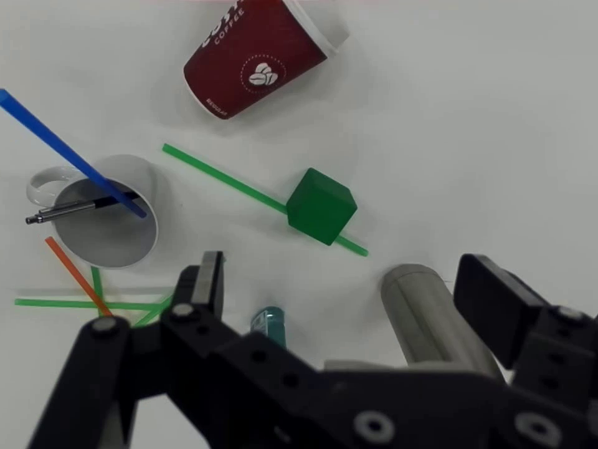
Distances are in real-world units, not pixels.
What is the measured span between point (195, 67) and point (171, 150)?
104 millimetres

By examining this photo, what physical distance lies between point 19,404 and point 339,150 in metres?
0.558

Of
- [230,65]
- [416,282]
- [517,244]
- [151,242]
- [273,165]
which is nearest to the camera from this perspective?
[230,65]

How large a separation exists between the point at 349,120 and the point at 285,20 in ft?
0.472

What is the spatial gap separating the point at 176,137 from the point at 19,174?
17.3 cm

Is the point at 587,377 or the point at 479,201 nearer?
the point at 587,377

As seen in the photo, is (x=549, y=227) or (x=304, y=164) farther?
(x=549, y=227)

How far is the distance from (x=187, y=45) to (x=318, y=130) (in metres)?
0.148

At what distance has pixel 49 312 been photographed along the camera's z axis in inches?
19.67

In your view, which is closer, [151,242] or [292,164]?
[151,242]

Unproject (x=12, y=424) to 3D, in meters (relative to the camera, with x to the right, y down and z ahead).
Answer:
(-0.416, 0.291, 0.580)

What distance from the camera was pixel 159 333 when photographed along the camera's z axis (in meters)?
0.112

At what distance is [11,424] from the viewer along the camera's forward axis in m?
0.581

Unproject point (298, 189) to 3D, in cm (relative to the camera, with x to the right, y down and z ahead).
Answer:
(-0.2, -3.6, 44.2)

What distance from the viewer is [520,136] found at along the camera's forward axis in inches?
17.60

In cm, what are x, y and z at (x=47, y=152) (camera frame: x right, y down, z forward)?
(-25.8, -7.4, 41.2)

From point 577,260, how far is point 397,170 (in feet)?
0.790

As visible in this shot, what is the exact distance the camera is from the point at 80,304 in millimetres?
494

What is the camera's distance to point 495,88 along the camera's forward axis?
42.4cm

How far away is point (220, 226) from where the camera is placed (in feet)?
1.528

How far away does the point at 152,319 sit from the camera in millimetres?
511

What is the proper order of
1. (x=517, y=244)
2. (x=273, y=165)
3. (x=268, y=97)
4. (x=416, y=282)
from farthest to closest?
(x=517, y=244)
(x=416, y=282)
(x=273, y=165)
(x=268, y=97)

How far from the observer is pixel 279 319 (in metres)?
0.507
